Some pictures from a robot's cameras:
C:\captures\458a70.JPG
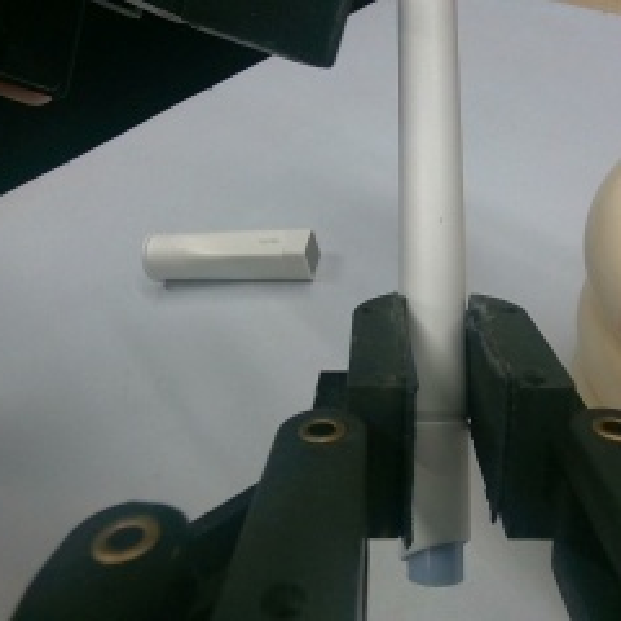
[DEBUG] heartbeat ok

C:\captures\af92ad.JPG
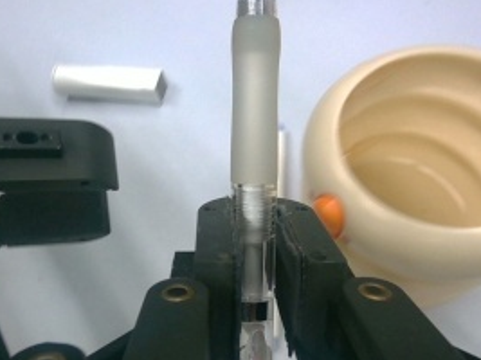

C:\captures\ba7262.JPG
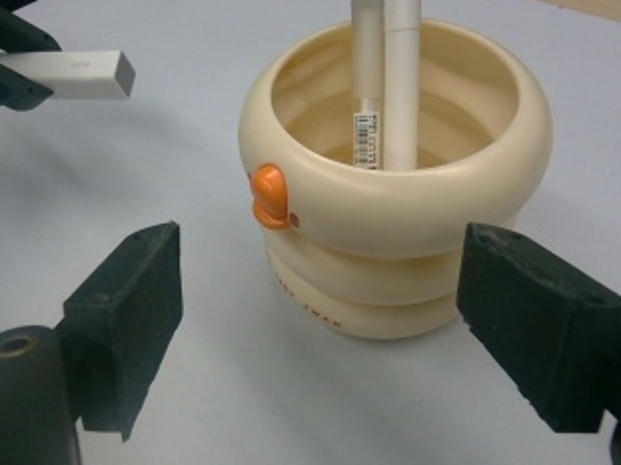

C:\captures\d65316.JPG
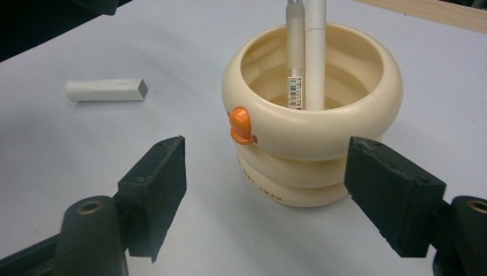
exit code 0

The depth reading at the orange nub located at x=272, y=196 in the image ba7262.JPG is 13 cm.
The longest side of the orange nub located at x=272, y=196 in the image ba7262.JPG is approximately 2 cm.
